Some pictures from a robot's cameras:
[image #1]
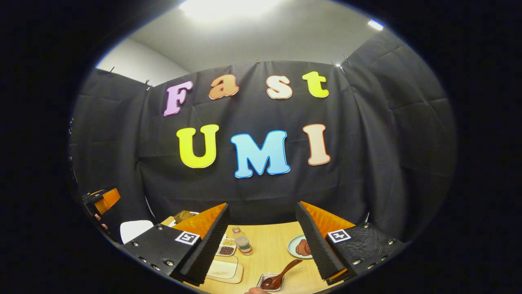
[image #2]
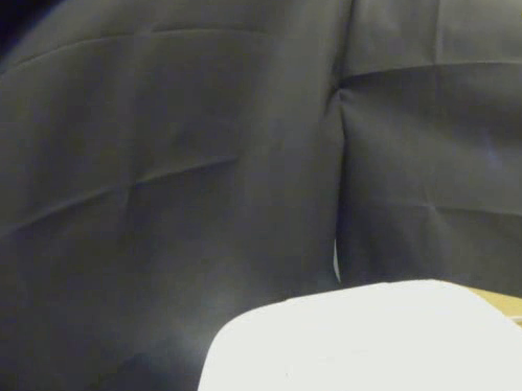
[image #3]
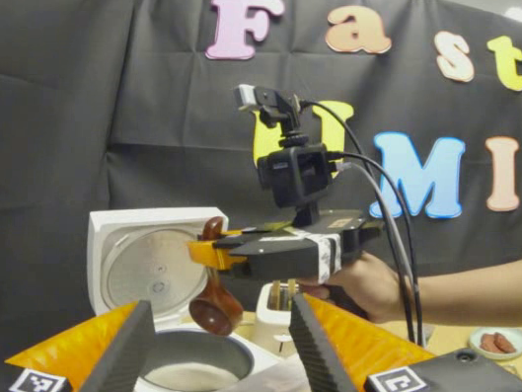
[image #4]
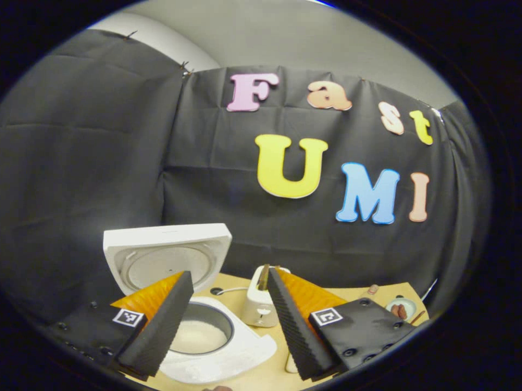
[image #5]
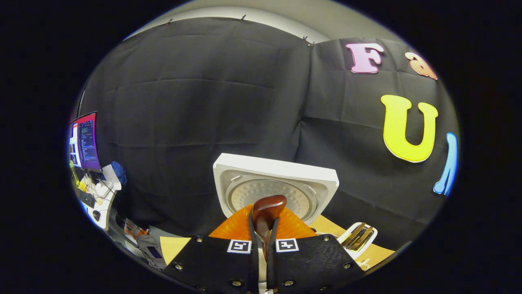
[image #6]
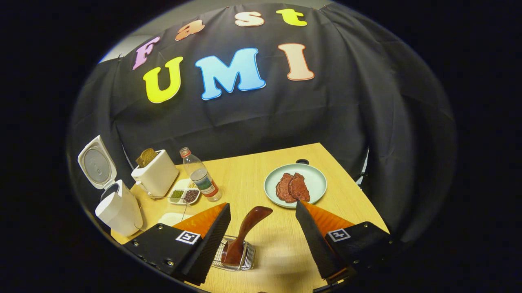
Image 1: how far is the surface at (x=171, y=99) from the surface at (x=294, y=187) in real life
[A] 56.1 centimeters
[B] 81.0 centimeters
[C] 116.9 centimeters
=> [C] 116.9 centimeters
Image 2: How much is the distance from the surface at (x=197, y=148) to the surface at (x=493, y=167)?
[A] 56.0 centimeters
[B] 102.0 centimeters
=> [A] 56.0 centimeters
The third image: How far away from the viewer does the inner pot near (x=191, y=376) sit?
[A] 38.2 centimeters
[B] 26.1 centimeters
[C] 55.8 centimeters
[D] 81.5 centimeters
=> [C] 55.8 centimeters
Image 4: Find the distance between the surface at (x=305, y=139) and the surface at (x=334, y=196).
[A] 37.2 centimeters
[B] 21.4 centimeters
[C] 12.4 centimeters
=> [A] 37.2 centimeters
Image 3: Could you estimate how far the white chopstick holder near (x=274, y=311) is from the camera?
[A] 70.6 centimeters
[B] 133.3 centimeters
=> [A] 70.6 centimeters
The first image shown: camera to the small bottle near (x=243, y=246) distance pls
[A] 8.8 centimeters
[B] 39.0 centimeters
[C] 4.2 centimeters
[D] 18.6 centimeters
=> [B] 39.0 centimeters
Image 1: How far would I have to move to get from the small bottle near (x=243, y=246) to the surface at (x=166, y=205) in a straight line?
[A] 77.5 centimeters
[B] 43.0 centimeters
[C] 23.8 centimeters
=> [A] 77.5 centimeters
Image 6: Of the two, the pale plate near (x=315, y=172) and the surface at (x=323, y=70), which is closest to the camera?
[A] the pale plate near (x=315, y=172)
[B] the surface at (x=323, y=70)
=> [A] the pale plate near (x=315, y=172)
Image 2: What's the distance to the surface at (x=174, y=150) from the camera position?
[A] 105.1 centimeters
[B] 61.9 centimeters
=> [B] 61.9 centimeters
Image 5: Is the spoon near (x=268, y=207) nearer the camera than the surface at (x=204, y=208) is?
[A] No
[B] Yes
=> [B] Yes
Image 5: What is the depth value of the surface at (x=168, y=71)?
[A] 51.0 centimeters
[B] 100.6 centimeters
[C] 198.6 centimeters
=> [A] 51.0 centimeters
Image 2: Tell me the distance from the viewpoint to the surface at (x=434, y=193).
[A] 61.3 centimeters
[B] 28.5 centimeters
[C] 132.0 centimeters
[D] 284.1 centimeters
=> [A] 61.3 centimeters
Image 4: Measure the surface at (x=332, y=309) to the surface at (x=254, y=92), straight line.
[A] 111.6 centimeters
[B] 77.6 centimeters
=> [A] 111.6 centimeters
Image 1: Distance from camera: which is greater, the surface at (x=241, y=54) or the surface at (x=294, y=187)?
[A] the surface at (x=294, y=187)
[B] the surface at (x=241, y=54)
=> [B] the surface at (x=241, y=54)
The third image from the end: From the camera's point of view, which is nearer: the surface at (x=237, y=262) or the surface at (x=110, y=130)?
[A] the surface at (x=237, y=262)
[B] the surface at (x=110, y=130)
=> [B] the surface at (x=110, y=130)
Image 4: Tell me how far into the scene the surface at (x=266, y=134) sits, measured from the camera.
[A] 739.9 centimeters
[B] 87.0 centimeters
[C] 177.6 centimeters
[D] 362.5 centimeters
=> [B] 87.0 centimeters
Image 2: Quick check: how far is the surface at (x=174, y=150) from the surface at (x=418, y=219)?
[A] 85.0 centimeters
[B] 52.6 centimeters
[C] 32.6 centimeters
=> [B] 52.6 centimeters
